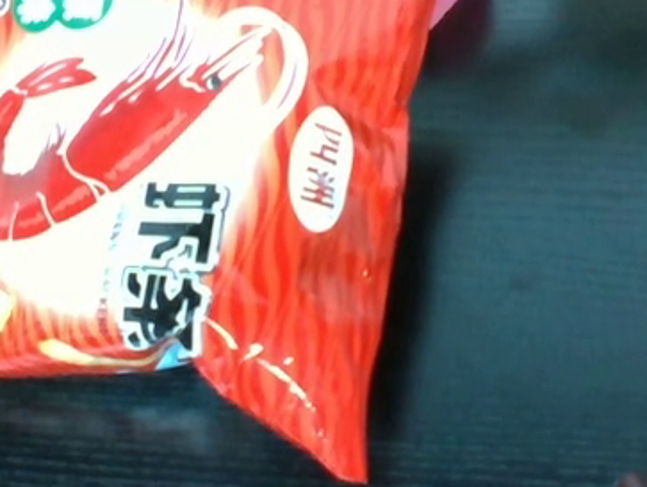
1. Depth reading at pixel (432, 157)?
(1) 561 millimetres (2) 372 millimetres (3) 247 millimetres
2
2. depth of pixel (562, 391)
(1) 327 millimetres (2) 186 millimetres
1
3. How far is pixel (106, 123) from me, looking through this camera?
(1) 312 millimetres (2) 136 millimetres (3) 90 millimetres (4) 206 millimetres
1
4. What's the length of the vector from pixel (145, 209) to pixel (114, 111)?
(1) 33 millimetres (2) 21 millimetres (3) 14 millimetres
1
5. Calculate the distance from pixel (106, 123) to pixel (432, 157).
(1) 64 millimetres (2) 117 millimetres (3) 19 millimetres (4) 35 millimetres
2
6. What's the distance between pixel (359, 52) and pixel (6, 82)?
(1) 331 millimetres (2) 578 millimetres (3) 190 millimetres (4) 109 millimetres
4
